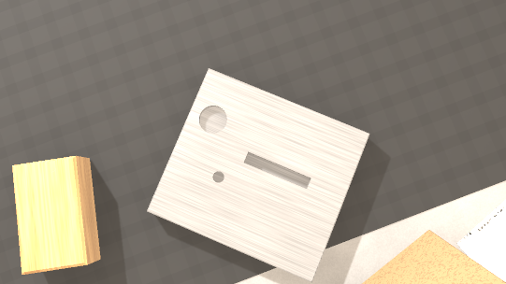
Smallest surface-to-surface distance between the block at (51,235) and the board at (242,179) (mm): 28 millimetres
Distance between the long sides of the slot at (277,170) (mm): 6 millimetres
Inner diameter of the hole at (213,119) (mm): 14 millimetres
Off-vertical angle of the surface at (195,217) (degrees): 90°
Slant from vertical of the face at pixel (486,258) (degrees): 90°
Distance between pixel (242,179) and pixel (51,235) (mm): 94 millimetres
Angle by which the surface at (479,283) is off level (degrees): 73°
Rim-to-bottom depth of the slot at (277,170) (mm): 9 millimetres
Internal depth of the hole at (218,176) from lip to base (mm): 5 millimetres
